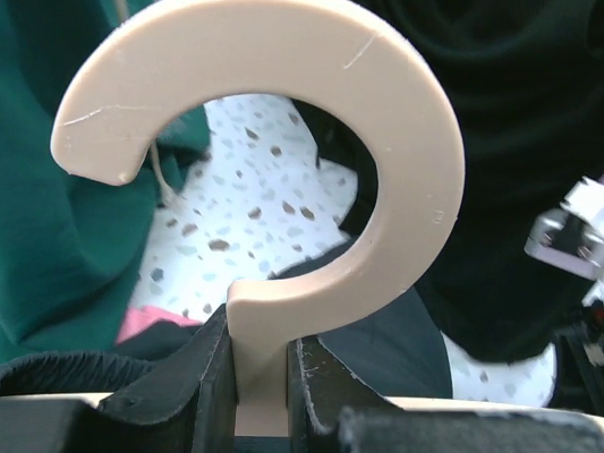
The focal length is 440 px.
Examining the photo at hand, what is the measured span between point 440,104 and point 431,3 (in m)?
0.359

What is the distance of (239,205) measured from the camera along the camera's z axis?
50.9cm

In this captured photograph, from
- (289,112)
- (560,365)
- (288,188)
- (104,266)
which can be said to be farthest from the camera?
(289,112)

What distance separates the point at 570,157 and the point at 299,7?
1.014 feet

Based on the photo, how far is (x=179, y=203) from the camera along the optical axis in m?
0.496

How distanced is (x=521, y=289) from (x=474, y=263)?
5.1 cm

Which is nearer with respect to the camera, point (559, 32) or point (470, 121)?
point (559, 32)

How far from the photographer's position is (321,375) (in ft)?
0.291

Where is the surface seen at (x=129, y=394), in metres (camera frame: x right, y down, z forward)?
(-0.031, 0.030, 0.077)

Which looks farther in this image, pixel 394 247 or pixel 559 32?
pixel 559 32

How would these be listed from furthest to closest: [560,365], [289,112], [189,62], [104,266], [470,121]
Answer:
[289,112], [470,121], [104,266], [560,365], [189,62]

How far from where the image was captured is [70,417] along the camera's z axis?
0.124 ft

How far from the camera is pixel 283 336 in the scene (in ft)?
0.369

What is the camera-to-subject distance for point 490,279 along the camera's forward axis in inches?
15.71

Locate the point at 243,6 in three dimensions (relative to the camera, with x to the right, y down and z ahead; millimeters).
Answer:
(-9, -33, 66)

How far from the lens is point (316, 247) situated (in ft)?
1.594

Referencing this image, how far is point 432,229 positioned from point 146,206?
36.5 cm

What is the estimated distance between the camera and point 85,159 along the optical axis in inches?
3.19

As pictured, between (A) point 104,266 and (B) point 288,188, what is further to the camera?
(B) point 288,188

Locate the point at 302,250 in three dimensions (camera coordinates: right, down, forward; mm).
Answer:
(0, 27, 480)

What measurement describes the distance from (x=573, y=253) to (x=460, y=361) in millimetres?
211

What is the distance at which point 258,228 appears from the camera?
49.2 cm

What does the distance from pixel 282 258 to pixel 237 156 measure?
0.553 ft
